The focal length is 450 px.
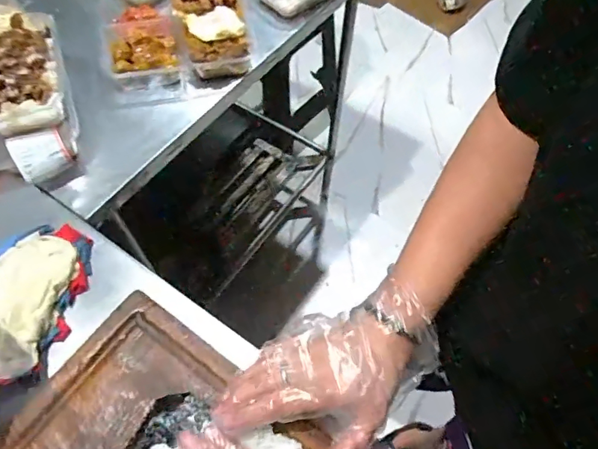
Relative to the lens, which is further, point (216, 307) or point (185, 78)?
point (216, 307)

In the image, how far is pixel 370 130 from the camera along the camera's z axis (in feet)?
5.671

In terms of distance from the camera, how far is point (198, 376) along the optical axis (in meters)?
0.398

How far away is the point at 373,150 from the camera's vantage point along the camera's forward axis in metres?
1.734

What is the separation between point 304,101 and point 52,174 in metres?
1.153

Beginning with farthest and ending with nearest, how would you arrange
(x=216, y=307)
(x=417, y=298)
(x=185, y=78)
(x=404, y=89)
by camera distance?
(x=404, y=89) > (x=216, y=307) > (x=185, y=78) > (x=417, y=298)

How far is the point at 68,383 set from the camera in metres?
0.397

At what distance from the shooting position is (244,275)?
53.29 inches

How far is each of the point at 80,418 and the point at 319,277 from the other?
105.4cm

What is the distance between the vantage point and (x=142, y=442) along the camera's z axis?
0.372m

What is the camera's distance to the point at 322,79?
1.642 m

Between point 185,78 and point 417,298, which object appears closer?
point 417,298

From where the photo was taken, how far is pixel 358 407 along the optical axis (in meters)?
0.361

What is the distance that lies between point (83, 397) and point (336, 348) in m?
0.223

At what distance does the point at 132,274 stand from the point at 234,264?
2.745ft

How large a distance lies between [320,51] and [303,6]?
0.882 metres

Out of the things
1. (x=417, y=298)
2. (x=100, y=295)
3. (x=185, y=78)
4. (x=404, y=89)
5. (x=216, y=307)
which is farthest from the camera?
(x=404, y=89)

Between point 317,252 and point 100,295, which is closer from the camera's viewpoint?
point 100,295

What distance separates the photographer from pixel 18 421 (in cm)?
38.3

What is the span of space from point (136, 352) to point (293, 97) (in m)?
1.315

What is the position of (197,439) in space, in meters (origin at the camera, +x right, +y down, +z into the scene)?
(-0.082, 0.173, 0.364)

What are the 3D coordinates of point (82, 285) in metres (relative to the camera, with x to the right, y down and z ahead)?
(-0.231, 0.065, 0.480)

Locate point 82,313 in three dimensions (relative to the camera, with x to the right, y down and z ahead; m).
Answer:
(-0.227, 0.093, 0.471)
